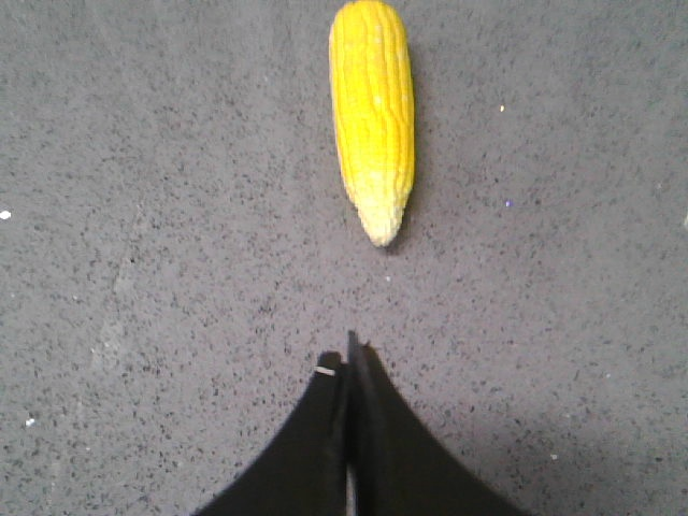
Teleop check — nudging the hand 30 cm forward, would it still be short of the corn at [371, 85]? No
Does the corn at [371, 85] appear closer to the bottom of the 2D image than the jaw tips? No
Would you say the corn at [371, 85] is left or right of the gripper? right
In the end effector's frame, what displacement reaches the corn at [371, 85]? Right: 1.3 cm, up: 5.0 cm, forward: 22.1 cm
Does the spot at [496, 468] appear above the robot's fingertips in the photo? No
